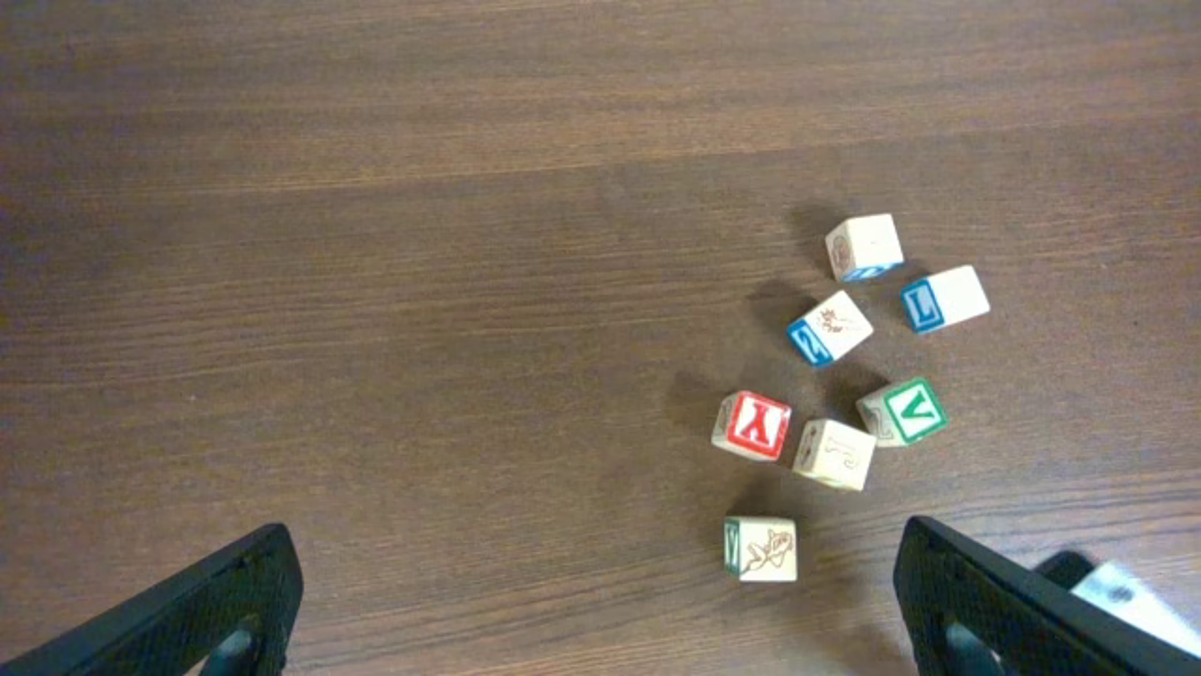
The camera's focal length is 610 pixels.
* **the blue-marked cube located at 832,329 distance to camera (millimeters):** 347
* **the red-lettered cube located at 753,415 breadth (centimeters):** 3.6
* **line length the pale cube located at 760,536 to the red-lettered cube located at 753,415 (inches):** 2.5
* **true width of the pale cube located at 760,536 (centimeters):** 3.7
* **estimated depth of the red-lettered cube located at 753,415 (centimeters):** 33.1
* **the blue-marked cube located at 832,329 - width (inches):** 1.6
